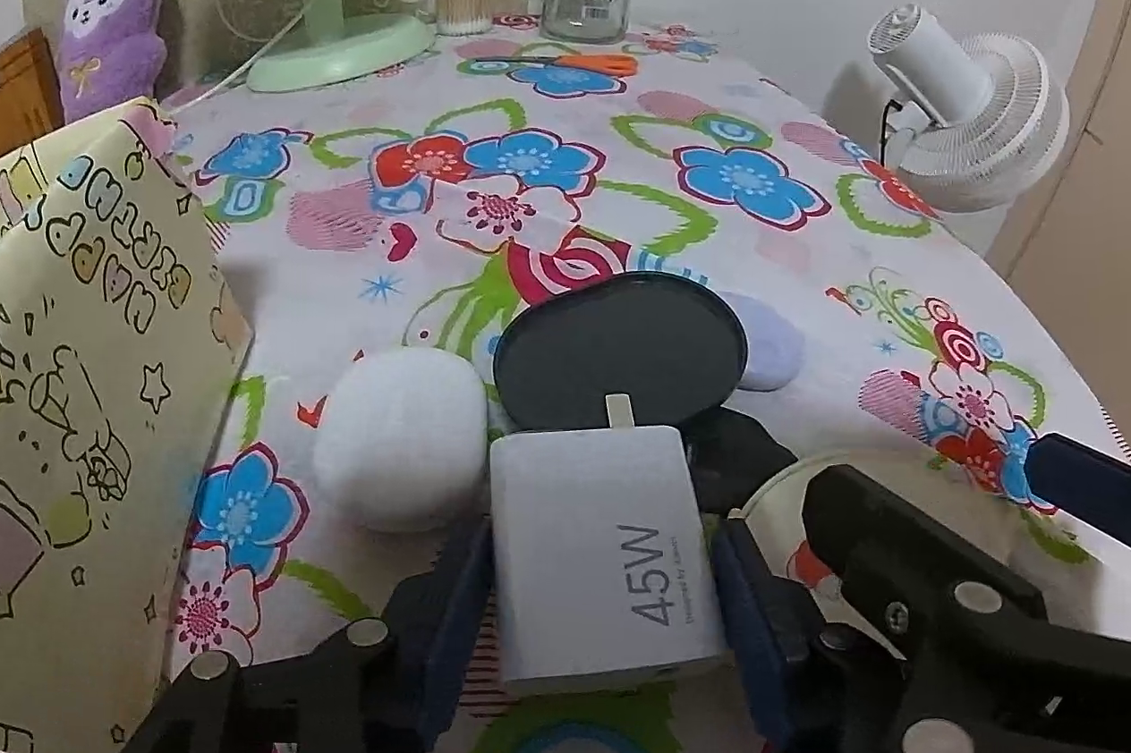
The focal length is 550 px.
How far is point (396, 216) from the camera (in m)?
0.219
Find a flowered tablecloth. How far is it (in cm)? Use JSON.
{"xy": [591, 183], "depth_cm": 24.7}
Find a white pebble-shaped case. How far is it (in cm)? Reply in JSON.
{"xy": [403, 438], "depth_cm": 12.9}
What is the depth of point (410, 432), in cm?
13.1
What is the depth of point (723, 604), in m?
0.098
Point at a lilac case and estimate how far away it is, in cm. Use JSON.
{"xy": [771, 342], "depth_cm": 17.7}
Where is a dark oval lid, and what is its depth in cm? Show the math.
Location: (617, 357)
Endpoints: (494, 354), (748, 346)
Span in the image = √((748 - 494)² + (354 - 346)²) = 254 px
Actual span ≈ 7.4 cm
Depth = focal length · actual span / span in the image = 550 · 7.4 / 254 = 16.0 cm
